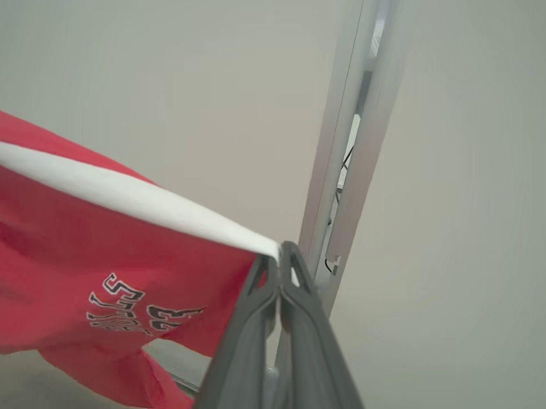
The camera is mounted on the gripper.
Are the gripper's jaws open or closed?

The gripper's jaws are closed at their tips.

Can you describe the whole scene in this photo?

A grey two-fingered gripper is pinching the edge of a red piece of fabric with a white band and dark, white-outlined lettering. Behind it are plain pale panels, with a tilted light-coloured frame running down between them. A few thin dark wires show through a gap in the frame.

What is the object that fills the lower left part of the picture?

It is a piece of red fabric with a white band and lettering on it.

I need to know: is the spot at (348,170) over 90cm from the camera? Return a boolean.

False

quick q: the spot at (516,247) farther from cam than the spot at (111,145)? Return a boolean.

False

